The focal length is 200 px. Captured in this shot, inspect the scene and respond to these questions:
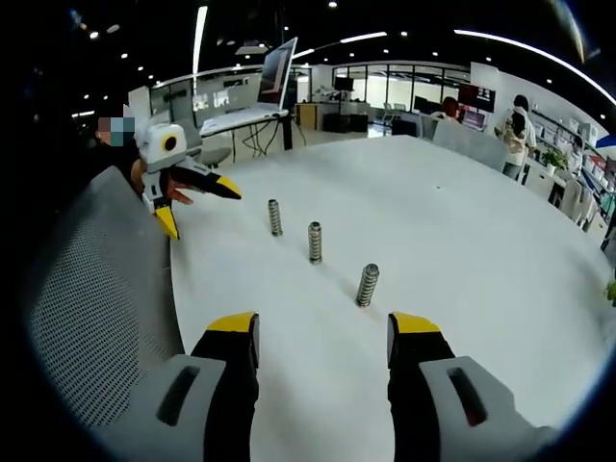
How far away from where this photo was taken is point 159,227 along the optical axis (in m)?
0.31

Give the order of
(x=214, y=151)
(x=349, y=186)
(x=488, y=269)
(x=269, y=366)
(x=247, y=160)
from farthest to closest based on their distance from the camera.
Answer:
(x=214, y=151) > (x=247, y=160) > (x=349, y=186) > (x=488, y=269) > (x=269, y=366)

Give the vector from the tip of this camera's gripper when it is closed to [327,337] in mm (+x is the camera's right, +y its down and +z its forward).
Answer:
(8, 46, 55)

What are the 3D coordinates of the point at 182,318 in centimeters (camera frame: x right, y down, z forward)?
(-15.8, 10.7, 18.6)

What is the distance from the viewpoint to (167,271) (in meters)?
0.26

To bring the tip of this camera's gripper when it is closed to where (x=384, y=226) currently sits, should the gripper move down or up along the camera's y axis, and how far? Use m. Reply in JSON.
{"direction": "up", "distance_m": 0.064}

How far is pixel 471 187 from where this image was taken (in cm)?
49.3

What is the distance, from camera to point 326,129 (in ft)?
15.63

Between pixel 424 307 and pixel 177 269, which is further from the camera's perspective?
pixel 177 269

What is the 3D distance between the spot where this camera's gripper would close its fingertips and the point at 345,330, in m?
0.08

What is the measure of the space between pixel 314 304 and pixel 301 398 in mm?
105

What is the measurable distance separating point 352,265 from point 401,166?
1.544 feet

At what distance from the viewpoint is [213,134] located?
18.74 inches

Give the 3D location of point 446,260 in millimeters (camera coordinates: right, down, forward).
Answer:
(195, 49, 258)

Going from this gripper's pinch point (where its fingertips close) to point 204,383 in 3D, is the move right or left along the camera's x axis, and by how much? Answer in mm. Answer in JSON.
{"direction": "left", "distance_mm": 41}

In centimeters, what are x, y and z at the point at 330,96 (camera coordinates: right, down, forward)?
(40.1, -358.1, 474.6)

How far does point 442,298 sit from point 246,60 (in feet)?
20.80

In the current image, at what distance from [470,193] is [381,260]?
41.7 cm

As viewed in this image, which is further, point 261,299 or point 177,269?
point 177,269

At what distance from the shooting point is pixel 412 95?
4098 mm

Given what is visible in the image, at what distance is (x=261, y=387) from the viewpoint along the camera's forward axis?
0.445ft

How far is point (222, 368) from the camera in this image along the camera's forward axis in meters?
0.06

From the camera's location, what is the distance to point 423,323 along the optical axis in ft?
0.28

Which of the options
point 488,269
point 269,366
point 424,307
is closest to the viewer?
point 269,366

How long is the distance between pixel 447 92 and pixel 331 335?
562.7cm

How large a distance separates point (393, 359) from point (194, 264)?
0.927ft

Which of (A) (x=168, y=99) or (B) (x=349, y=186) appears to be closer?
(B) (x=349, y=186)
